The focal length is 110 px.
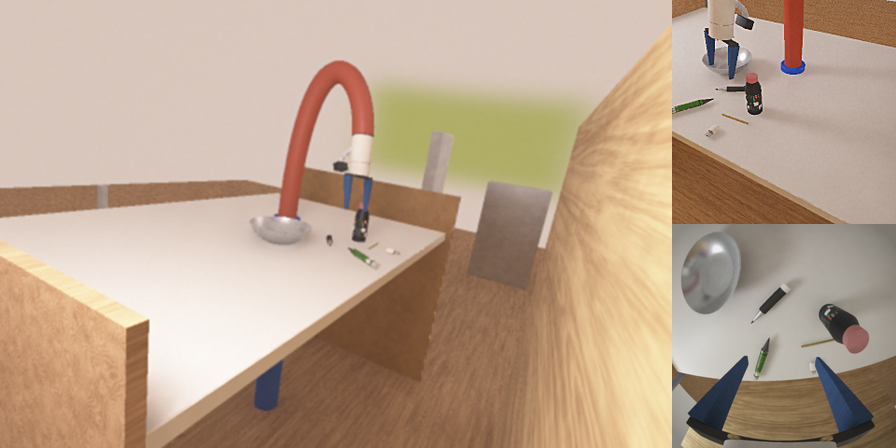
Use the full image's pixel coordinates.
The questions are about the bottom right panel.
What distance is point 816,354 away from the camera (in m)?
0.24

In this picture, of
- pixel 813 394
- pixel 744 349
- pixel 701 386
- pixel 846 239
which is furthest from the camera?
pixel 701 386

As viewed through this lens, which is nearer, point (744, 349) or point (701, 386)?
point (744, 349)

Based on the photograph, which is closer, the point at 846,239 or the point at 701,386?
the point at 846,239

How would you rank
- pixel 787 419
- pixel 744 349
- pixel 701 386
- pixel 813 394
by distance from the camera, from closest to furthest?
pixel 744 349 → pixel 787 419 → pixel 813 394 → pixel 701 386

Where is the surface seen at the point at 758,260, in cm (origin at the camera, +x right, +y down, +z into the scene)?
(-4.8, -14.2, 16.2)

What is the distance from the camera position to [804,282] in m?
0.17

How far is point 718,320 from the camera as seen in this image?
224mm

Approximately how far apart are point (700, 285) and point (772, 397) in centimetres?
66.5

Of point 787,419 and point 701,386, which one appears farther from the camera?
point 701,386

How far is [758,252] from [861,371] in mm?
836

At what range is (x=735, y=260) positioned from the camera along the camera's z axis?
15.1cm

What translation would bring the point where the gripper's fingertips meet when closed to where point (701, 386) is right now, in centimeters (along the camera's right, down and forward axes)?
(-196.8, 118.5, 167.5)

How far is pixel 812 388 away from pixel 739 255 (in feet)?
2.29

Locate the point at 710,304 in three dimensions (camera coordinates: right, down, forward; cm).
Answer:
(-16.0, -6.9, 18.3)

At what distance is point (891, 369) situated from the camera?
3.654 ft

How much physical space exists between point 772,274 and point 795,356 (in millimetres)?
186

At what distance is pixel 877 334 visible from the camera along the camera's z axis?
7.91 inches

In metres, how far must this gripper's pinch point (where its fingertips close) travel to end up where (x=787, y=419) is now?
0.51

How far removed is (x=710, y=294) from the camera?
18.9 centimetres

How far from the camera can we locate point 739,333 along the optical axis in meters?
0.23

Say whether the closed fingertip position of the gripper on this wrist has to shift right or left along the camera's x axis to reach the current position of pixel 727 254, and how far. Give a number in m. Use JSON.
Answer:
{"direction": "left", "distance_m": 0.113}

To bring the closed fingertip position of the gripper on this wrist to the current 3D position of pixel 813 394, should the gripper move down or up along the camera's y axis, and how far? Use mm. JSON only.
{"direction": "down", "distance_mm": 317}

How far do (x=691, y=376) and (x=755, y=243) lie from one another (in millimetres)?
2849

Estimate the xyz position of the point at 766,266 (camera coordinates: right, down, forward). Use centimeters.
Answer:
(-3.2, -13.0, 16.7)

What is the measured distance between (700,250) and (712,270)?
6.0cm

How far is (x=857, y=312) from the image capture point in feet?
0.61
